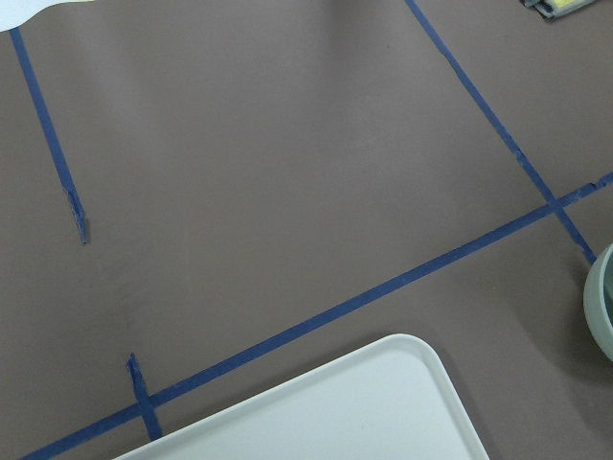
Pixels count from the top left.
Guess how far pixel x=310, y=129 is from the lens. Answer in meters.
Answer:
0.432 m from the camera.
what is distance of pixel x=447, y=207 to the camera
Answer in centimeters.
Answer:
About 41.3 cm from the camera.
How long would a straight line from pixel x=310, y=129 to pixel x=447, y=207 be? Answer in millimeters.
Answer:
About 149 mm.
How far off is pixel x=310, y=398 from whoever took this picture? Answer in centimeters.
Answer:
It's 35.2 cm away.
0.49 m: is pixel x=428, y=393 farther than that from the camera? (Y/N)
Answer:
N
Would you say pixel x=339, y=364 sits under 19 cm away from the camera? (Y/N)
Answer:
N
